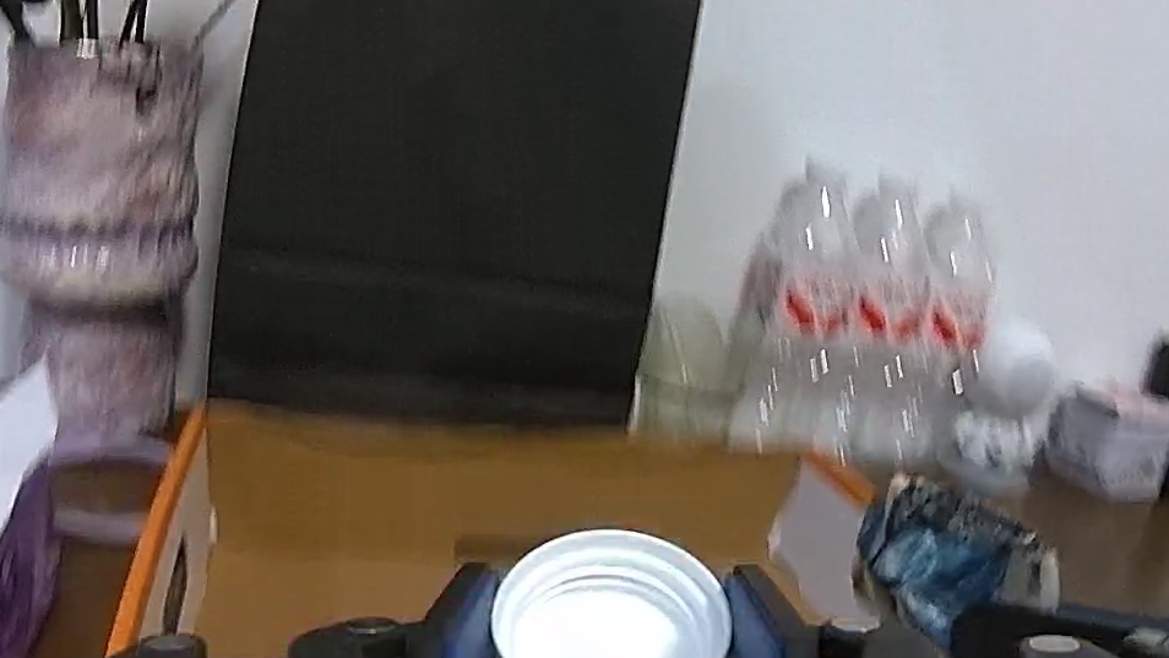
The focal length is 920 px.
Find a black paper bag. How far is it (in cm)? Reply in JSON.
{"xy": [453, 137], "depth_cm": 49.6}
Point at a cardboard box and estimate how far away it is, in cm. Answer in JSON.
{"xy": [284, 525], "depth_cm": 43.0}
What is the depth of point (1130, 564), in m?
0.589
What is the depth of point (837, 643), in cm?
10.5
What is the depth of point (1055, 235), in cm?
72.4
